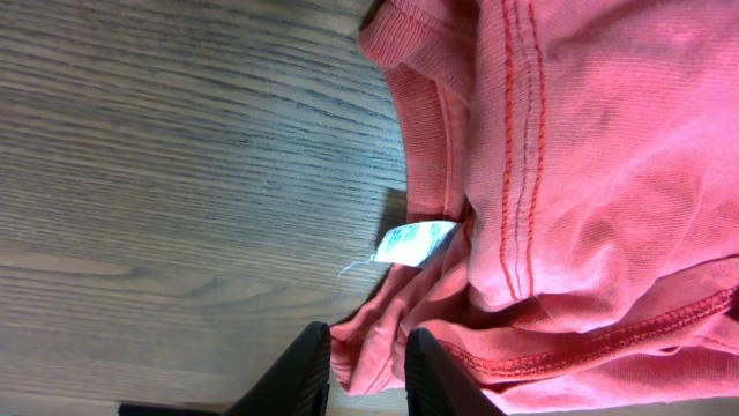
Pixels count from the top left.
The fabric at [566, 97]: how far above or below the gripper axis, as the wrist camera sees it? Use a full sentence. Answer: Seen from the wrist camera, the fabric sits off the gripper axis vertically, at 5.6 centimeters up.
Please estimate how far the small white tag lies ahead of the gripper tips along its pointing axis. Use a full sentence. Answer: The gripper's remaining advance to be level with the small white tag is 6.4 centimeters.
The fabric: still ahead of the fingertips after they advance 5 centimeters in the direction they face? True or false? Answer: False
Do I correct left or right to get aligned with the small white tag? Use a full sentence. Answer: To reach the small white tag, the hand has to go right.
